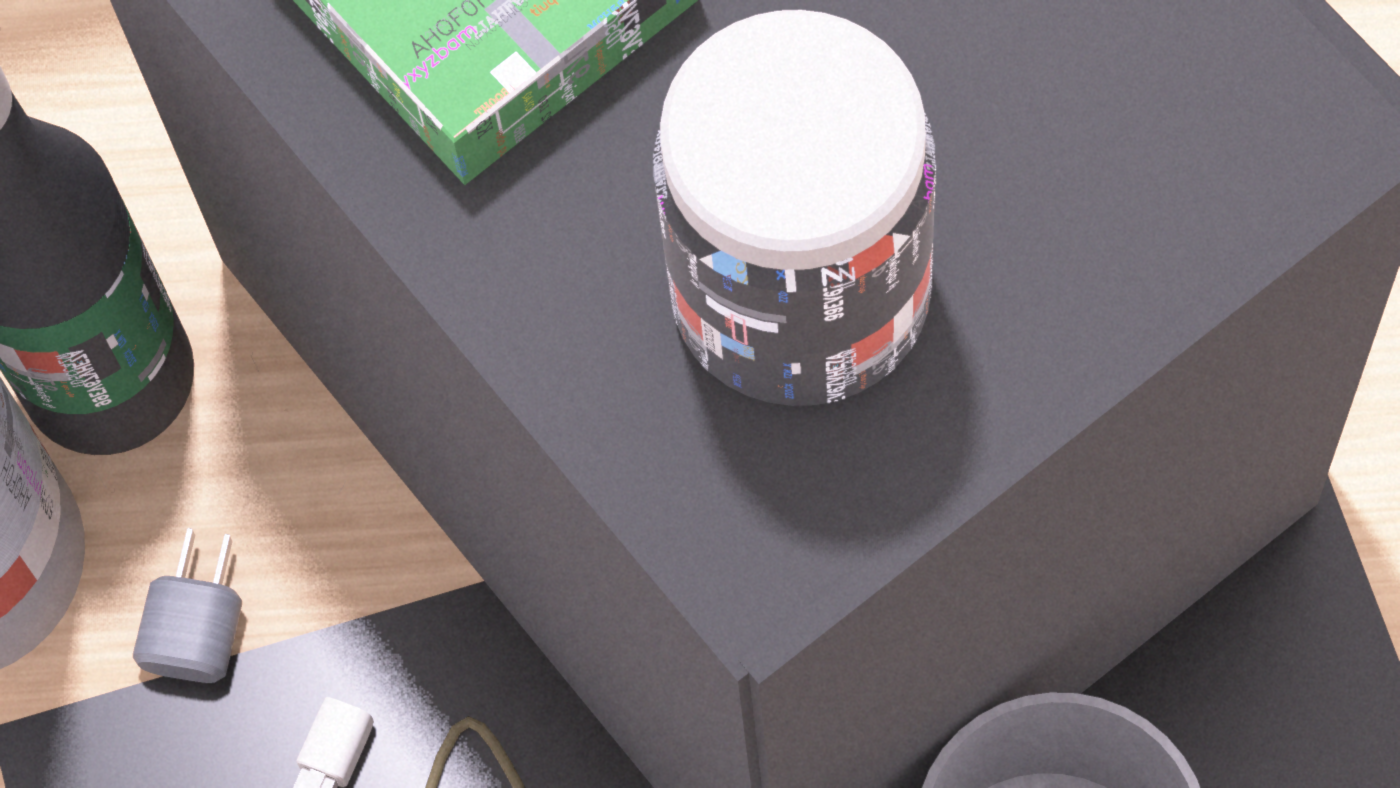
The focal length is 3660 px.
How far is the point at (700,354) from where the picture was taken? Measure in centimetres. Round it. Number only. 92
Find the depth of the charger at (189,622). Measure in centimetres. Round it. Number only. 119
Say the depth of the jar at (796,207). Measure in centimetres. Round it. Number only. 84
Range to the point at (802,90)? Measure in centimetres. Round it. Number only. 85
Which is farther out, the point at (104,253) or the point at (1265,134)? point at (104,253)
